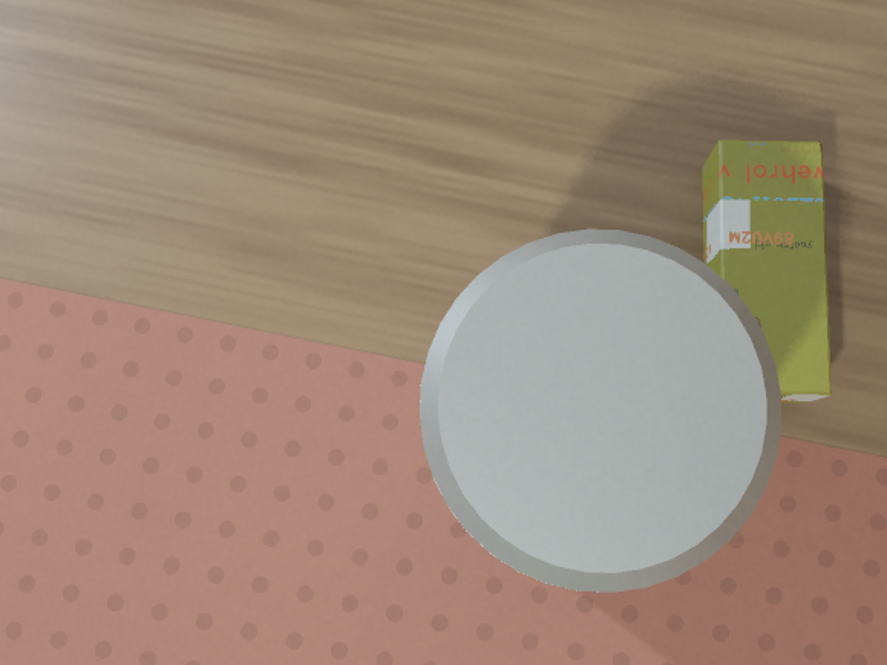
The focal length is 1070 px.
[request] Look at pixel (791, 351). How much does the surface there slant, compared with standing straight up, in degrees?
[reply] Approximately 90°.
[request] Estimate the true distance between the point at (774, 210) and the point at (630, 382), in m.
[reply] Approximately 0.11 metres.
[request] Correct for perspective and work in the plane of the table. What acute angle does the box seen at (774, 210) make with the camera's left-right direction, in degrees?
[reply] Approximately 88°.
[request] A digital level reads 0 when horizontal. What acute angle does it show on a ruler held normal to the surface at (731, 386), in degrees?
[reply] Approximately 90°.
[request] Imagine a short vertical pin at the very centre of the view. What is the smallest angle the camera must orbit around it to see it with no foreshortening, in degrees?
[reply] Approximately 81°.
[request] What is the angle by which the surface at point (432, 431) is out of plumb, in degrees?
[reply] Approximately 46°.
